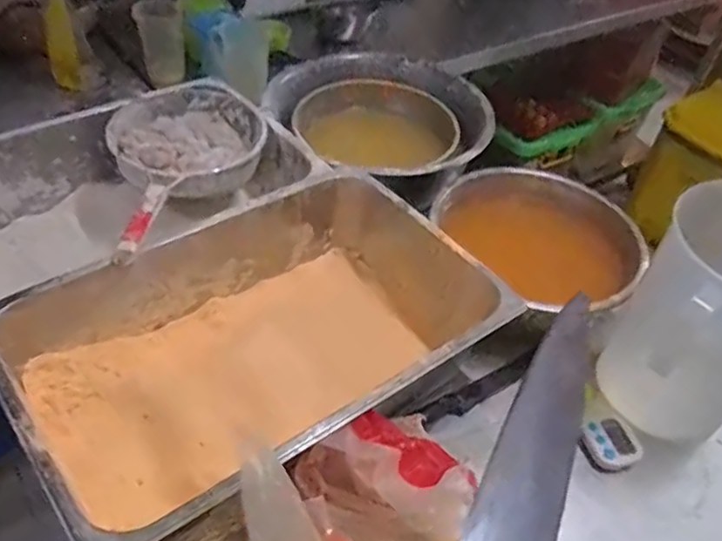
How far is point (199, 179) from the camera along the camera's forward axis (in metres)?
0.832

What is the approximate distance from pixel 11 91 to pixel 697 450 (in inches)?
48.24

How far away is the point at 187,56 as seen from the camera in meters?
1.201

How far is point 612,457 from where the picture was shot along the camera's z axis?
73.6 centimetres

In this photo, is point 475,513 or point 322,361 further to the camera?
point 322,361

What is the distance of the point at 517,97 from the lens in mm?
1961

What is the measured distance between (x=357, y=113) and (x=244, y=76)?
21.5 cm

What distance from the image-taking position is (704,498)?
73.6cm

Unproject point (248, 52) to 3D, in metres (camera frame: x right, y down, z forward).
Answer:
(-0.199, -0.385, 1.118)

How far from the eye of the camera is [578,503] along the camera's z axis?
2.272 feet

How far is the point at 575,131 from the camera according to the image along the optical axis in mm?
1916

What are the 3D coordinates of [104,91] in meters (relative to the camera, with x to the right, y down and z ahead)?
(-0.469, -0.326, 1.137)

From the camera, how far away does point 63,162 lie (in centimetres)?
90.8

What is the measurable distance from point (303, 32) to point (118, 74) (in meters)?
0.423

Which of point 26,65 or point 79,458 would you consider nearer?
point 79,458

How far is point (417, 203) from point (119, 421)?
609 millimetres

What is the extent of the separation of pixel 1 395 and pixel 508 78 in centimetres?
172.2

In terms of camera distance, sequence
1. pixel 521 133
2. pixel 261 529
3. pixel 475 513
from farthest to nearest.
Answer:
pixel 521 133 > pixel 261 529 > pixel 475 513

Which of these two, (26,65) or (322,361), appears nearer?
(322,361)

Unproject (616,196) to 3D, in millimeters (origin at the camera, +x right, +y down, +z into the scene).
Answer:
(907, -261, 2282)

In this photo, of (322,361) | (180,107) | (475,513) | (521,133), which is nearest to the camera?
(475,513)

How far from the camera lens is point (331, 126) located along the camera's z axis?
3.805ft

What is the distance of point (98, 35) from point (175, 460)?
3.219 feet
